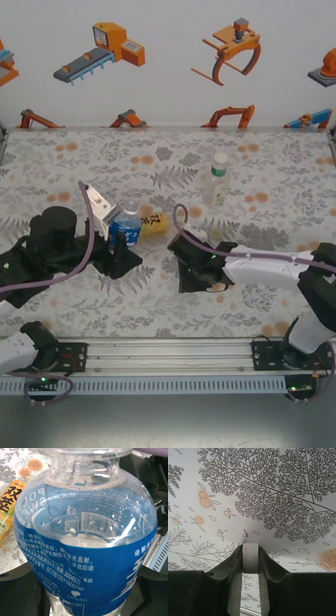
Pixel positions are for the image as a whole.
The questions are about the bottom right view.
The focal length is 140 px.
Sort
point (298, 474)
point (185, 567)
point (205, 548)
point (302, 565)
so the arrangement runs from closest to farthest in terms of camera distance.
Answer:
point (298, 474) → point (302, 565) → point (205, 548) → point (185, 567)

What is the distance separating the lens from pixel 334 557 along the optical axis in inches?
5.21

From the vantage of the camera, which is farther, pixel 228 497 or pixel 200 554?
pixel 200 554

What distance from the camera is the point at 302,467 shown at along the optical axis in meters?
0.102

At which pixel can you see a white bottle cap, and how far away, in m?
(250, 561), 0.137 m

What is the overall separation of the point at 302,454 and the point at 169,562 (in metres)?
0.219

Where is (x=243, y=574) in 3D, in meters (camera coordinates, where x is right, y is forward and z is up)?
(-0.011, 0.177, -0.054)

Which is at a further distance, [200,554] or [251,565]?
[200,554]

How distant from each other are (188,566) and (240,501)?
13.4cm

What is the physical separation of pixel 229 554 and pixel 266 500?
8.2 cm

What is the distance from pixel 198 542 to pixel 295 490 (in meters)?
0.125

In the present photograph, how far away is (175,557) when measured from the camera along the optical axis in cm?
19.5

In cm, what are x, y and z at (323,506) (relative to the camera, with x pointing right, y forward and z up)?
(5.8, 11.2, 2.0)

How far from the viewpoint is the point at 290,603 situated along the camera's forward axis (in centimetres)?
3.3

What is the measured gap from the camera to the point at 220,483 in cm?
12.3

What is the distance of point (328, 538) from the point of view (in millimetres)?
124

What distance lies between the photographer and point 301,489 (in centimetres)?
11.0

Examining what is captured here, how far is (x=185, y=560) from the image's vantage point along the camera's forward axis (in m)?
0.194
